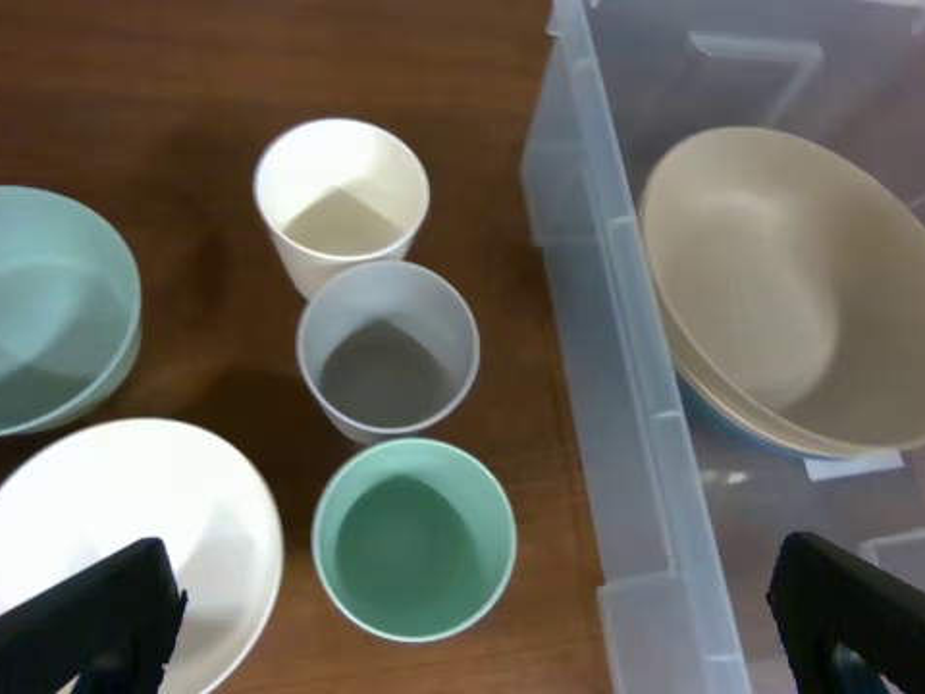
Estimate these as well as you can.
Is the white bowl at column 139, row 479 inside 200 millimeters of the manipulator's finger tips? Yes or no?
No
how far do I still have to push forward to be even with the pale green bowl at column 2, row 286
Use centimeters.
23 centimeters
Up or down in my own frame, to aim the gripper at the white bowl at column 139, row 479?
Down
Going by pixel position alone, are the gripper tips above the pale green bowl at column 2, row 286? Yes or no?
No
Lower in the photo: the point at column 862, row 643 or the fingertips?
The point at column 862, row 643
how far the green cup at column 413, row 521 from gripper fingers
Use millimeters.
231 millimeters
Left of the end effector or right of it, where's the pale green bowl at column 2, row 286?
Left
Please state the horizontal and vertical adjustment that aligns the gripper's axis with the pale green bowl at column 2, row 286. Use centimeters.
Left: 24 centimeters and down: 4 centimeters
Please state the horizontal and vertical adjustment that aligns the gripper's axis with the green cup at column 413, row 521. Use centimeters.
Left: 4 centimeters and down: 15 centimeters
